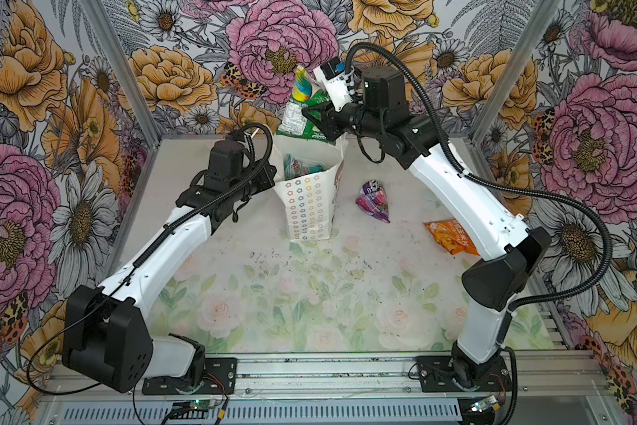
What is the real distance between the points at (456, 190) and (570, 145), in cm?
57.5
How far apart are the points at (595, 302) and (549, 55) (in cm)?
63.1
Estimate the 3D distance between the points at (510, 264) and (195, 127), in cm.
108.6
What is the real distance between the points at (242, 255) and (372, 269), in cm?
36.1
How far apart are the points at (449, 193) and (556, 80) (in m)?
0.648
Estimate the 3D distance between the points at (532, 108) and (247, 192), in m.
0.867
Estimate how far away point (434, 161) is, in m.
0.510
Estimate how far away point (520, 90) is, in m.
1.039
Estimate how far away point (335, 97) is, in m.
0.629
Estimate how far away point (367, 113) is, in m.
0.609
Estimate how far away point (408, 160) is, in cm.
54.3
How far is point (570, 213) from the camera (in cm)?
85.1
